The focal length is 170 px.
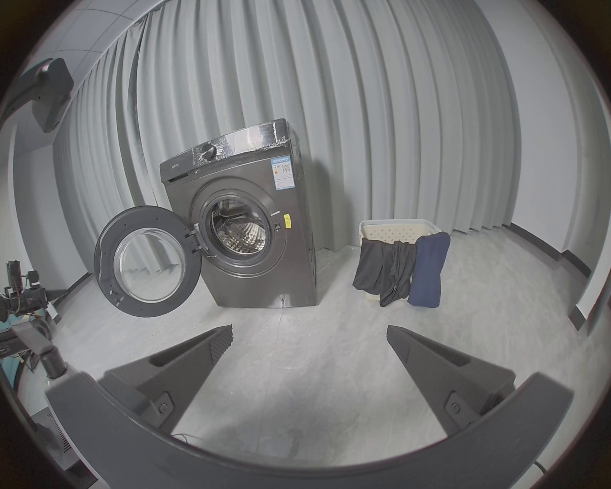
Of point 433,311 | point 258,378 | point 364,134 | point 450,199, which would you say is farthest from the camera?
point 450,199

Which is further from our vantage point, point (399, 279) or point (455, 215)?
point (455, 215)

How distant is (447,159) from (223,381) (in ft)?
6.324

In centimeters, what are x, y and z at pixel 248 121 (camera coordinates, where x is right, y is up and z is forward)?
(-39.2, 83.5, 92.9)

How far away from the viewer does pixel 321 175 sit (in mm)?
1065

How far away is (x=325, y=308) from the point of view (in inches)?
32.21

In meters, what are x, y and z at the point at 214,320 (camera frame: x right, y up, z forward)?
(-0.516, -0.431, 0.816)

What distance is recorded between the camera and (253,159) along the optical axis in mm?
518

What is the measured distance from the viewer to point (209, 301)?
3.182 feet

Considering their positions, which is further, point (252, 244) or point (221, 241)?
point (252, 244)

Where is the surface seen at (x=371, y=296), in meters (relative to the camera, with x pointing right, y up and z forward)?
(0.329, -0.265, 0.788)

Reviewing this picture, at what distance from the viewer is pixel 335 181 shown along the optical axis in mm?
1065

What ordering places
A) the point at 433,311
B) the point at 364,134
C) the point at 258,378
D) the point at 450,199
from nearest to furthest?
the point at 258,378 < the point at 433,311 < the point at 364,134 < the point at 450,199

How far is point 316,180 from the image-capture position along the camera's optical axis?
1.118 meters

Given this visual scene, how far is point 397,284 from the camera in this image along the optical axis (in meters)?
0.627

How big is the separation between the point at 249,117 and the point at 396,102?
99.6 cm

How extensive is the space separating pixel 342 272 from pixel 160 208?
1027 millimetres

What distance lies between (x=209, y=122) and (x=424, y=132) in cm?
151.2

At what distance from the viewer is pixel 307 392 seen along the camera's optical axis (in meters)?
0.463

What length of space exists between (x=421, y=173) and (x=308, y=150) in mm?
854

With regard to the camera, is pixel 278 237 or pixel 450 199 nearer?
pixel 278 237

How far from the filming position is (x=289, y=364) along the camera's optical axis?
572 mm

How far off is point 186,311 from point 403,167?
1.772 m
